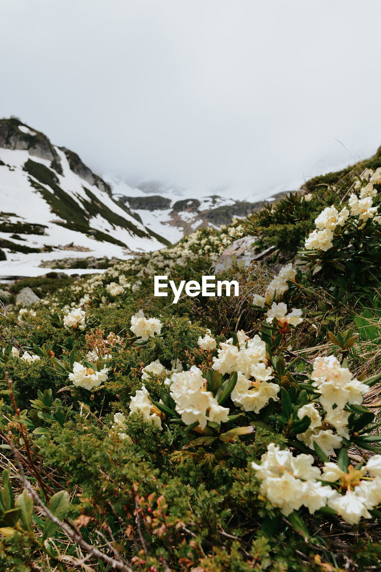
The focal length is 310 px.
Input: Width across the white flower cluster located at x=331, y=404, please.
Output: 10 cm
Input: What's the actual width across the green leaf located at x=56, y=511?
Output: 3 cm
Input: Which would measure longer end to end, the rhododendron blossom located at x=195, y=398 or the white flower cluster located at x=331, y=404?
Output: The white flower cluster
